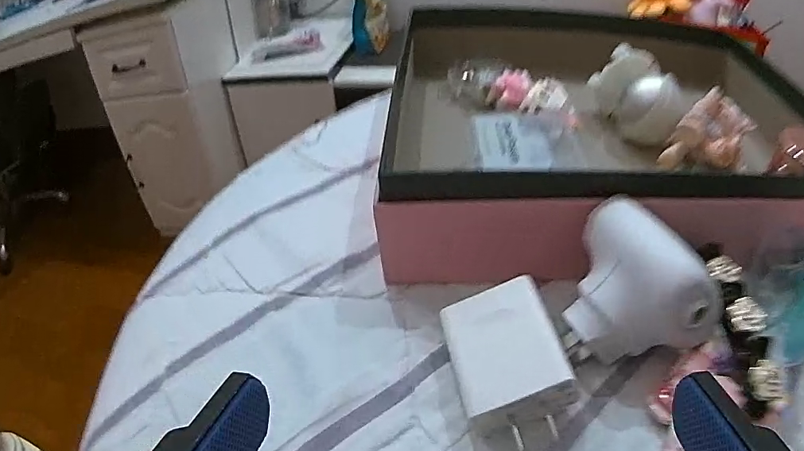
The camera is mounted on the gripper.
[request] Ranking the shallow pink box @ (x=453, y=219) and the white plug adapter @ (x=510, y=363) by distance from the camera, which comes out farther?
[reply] the shallow pink box
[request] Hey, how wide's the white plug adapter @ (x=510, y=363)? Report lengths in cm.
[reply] about 3.9 cm
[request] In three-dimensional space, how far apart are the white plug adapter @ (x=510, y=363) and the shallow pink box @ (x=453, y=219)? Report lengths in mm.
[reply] about 64 mm
